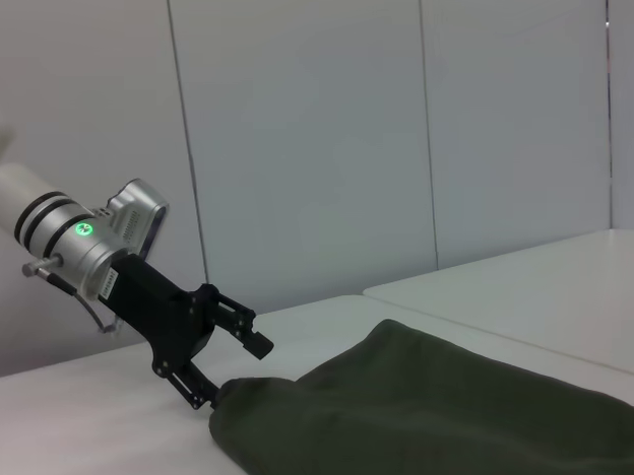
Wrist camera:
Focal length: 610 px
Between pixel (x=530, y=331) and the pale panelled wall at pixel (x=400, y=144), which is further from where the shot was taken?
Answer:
The pale panelled wall at pixel (x=400, y=144).
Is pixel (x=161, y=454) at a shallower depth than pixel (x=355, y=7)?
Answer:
Yes.
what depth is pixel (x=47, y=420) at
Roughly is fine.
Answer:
Roughly 23 inches.
